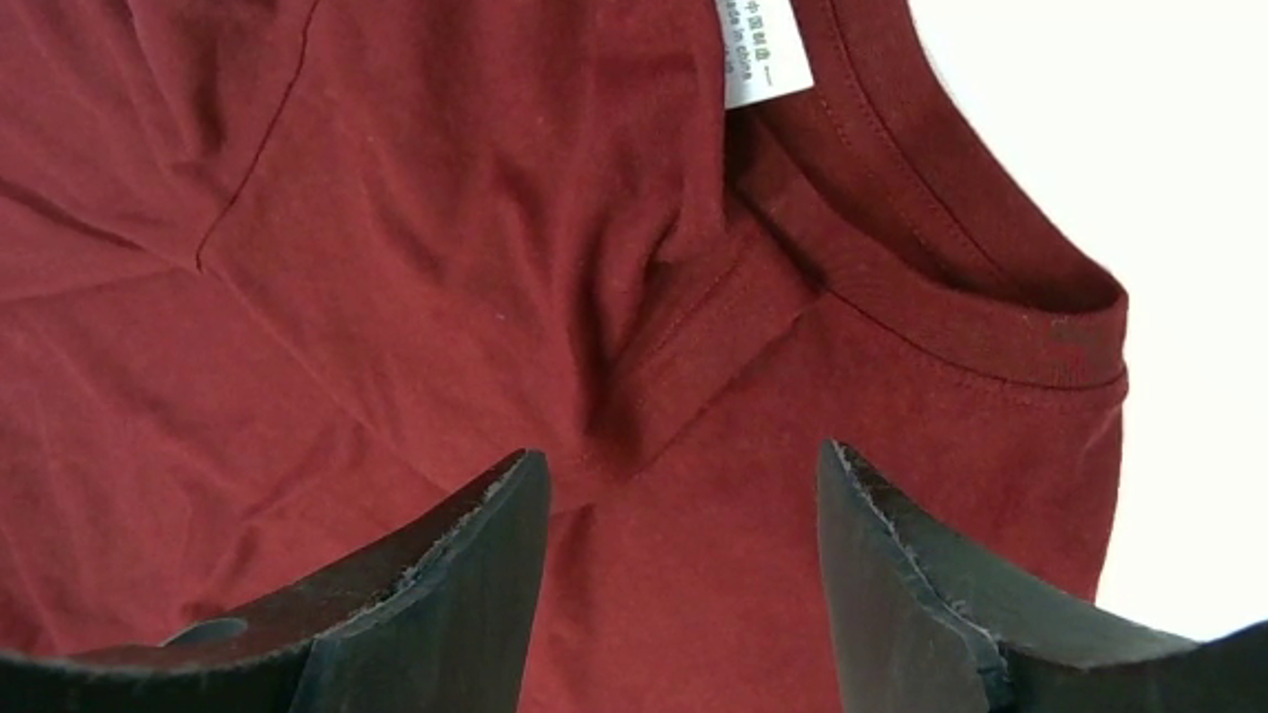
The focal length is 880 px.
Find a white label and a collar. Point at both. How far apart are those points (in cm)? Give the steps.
White label: at (763, 32), depth: about 19.1 cm
Collar: at (951, 259), depth: about 20.0 cm
Gap across the image: about 6.5 cm
Depth gap = 20.0 - 19.1 = 0.9 cm
Distance = sqrt(gap across the image^2 + depth gap^2) = sqrt(6.5^2 + 0.9^2) = 6.6 cm
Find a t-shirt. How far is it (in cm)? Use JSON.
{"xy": [442, 149], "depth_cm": 22.4}
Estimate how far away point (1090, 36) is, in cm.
18.0
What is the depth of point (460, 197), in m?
0.228
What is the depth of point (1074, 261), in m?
0.193
